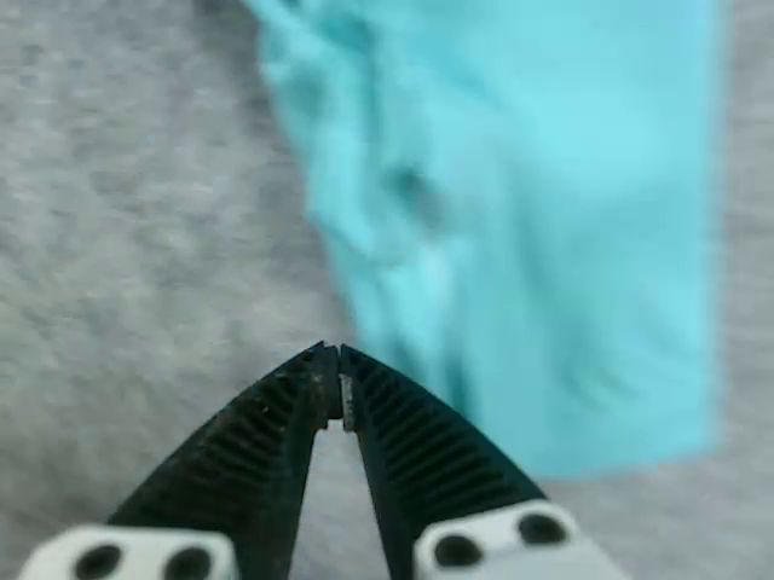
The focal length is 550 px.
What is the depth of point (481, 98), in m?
0.15
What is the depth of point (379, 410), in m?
0.11
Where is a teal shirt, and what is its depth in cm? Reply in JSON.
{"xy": [544, 228], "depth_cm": 17.0}
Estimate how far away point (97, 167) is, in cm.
14.6
